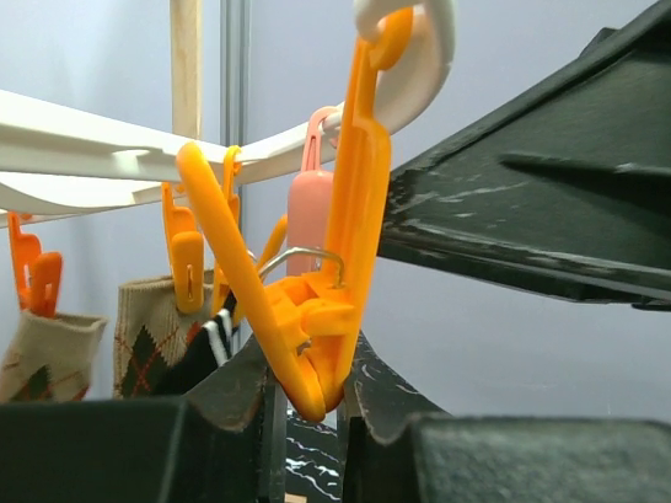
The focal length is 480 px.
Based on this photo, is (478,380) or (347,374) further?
(478,380)

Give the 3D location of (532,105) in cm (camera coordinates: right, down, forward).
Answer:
(4.4, -3.3, 10.9)

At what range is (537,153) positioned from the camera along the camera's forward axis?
0.11 m

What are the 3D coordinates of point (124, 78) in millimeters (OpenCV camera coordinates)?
(-273, -224, 617)

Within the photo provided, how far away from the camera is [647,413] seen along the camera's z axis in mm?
554

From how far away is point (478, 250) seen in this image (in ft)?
0.35

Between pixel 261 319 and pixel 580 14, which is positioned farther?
pixel 580 14

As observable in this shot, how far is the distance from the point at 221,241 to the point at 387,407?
38mm

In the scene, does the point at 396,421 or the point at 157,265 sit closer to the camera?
the point at 396,421

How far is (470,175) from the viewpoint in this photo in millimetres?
110

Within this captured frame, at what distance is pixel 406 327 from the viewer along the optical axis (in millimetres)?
686

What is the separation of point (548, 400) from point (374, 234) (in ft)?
2.00

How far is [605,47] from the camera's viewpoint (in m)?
0.11

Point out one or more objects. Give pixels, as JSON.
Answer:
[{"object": "orange clip", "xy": [341, 251]}]

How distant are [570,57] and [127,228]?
0.59 meters

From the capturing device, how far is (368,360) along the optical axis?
4.07 inches

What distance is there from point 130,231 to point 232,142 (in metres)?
0.21

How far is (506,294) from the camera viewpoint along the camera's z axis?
0.61m
